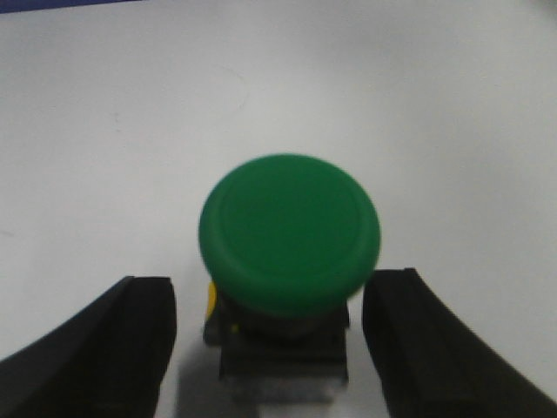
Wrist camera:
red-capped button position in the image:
not in this picture
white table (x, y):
[105, 131]
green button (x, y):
[289, 230]
